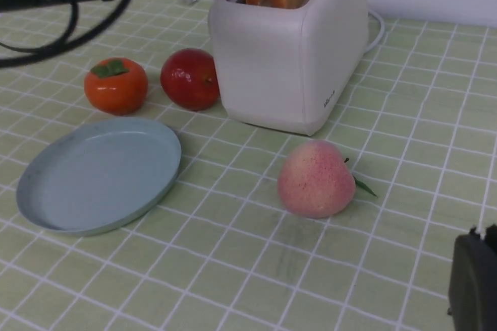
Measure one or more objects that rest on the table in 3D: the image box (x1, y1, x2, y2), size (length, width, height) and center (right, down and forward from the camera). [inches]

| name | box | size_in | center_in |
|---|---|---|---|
| pink peach | [277, 140, 356, 218] | [2.6, 2.3, 2.9] | [2.6, 1.0, 17.9] |

